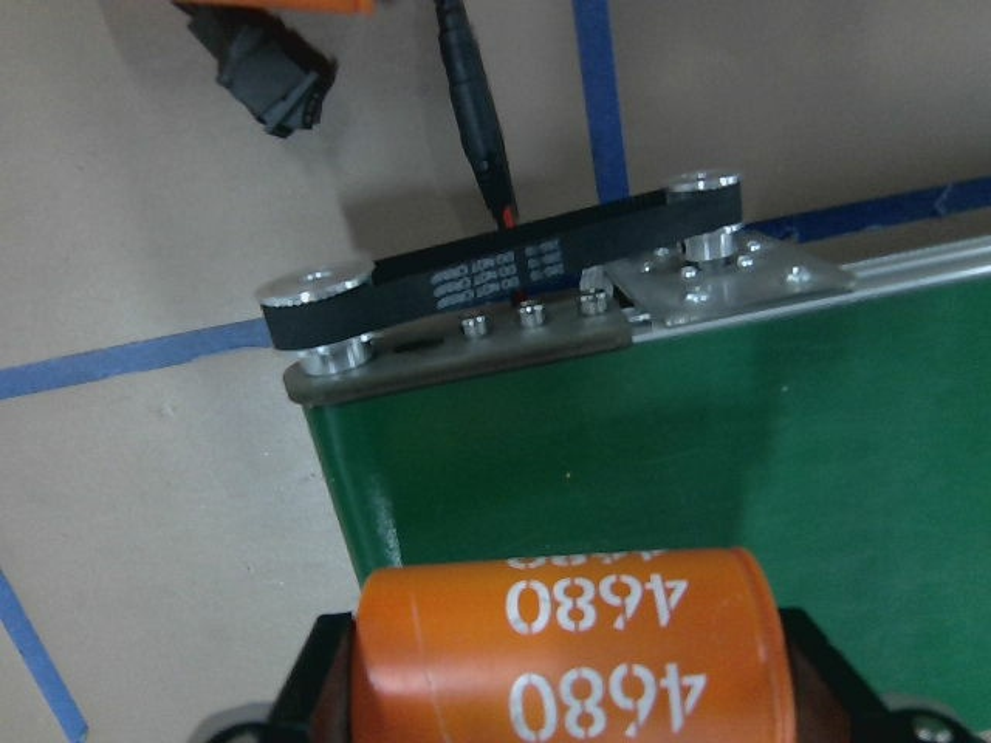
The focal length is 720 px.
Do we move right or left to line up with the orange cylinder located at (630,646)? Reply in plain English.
To grasp the orange cylinder located at (630,646), the jaws have to slide right.

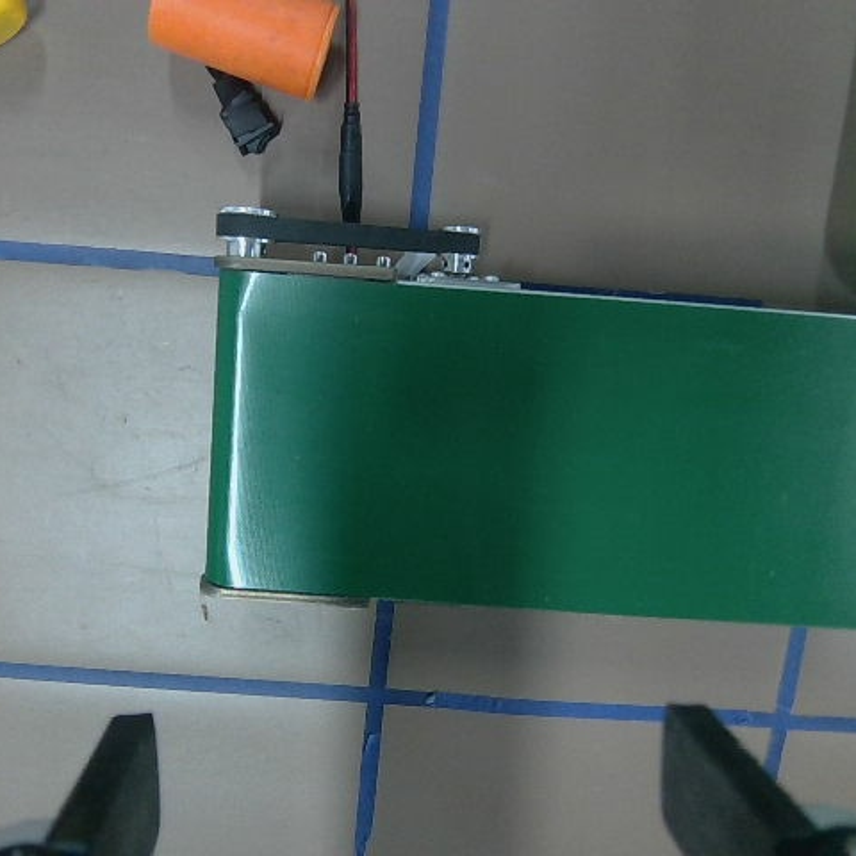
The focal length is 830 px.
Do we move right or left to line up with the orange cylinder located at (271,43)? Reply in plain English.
To grasp the orange cylinder located at (271,43), the jaws have to slide left.

